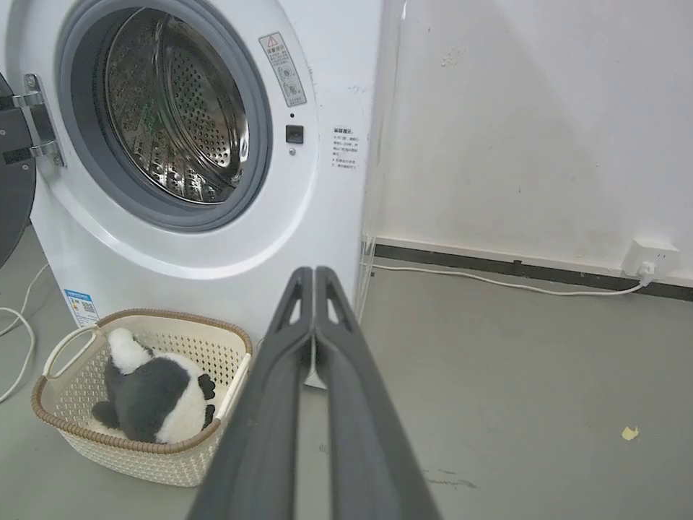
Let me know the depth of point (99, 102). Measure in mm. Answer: Depth: 521 mm.
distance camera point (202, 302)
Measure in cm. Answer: About 59.8 cm.
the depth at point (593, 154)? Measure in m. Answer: It's roughly 0.876 m from the lens.
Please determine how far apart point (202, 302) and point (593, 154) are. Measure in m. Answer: Somewhere around 0.926 m.
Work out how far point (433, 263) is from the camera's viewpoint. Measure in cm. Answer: 109.2 cm.
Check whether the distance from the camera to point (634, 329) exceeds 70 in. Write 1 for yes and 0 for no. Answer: 0
